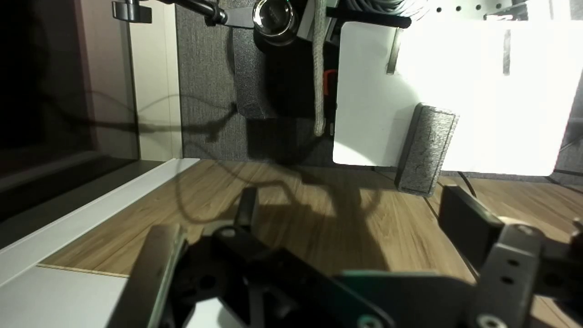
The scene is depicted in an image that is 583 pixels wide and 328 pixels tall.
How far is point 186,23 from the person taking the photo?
4.742 ft

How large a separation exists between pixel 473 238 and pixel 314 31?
39.8 cm

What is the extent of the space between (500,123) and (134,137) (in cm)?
154.9

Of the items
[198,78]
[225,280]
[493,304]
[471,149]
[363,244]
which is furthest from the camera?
[198,78]

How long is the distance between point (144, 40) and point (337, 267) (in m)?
1.32

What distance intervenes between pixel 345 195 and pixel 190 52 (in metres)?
0.93

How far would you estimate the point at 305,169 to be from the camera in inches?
56.96

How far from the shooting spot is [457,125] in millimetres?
471

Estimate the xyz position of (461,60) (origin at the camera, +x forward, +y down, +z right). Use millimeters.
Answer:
(449, -140, 228)

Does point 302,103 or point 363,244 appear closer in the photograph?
point 302,103

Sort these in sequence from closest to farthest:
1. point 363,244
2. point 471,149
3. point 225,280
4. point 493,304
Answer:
point 493,304, point 225,280, point 471,149, point 363,244

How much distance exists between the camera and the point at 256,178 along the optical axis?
4.372ft

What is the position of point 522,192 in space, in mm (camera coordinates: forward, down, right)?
(1242, 107, 857)

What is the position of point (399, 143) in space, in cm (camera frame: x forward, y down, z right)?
(48.9, -3.0, 15.8)

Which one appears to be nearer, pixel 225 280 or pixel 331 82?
pixel 225 280

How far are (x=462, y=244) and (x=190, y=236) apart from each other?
0.82 meters

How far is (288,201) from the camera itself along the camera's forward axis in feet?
3.65

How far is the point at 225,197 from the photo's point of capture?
1.14 metres

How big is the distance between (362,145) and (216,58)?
1139mm

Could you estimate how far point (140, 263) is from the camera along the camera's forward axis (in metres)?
0.10

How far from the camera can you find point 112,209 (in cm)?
105.0

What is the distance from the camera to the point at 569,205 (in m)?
1.13

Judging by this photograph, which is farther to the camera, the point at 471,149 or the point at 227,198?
the point at 227,198
